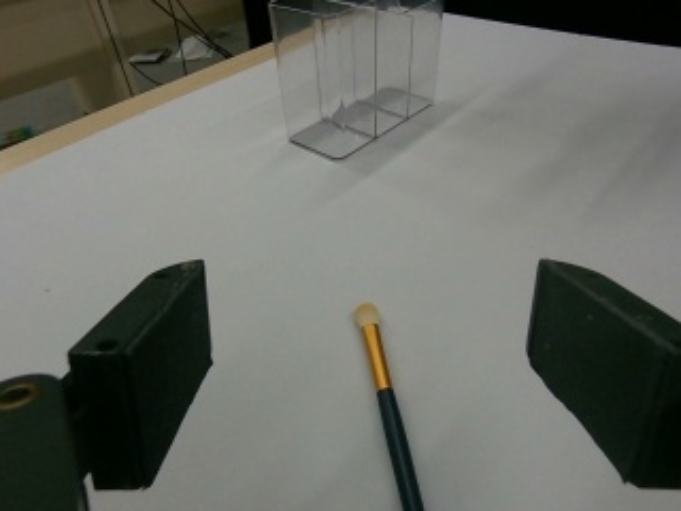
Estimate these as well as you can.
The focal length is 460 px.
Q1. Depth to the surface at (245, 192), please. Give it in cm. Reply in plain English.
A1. Relative to the camera, the surface at (245, 192) sits at a depth of 32.4 centimeters.

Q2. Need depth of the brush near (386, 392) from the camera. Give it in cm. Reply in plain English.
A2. The distance between the lens and the brush near (386, 392) is 19.8 centimeters.

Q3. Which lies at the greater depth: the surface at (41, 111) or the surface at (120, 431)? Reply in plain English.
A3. Checking the surface at (41, 111) against the surface at (120, 431), the farther from the camera turns out to be the surface at (41, 111).

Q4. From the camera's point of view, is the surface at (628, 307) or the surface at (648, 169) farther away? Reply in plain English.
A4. Of the surface at (648, 169) and the surface at (628, 307), the camera is farther from the surface at (648, 169).

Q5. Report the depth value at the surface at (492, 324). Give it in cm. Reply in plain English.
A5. The range from the camera to the surface at (492, 324) is 22.9 centimeters.

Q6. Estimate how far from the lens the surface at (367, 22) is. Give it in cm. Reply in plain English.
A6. Looking through the camera, the surface at (367, 22) is about 30.0 centimeters away.

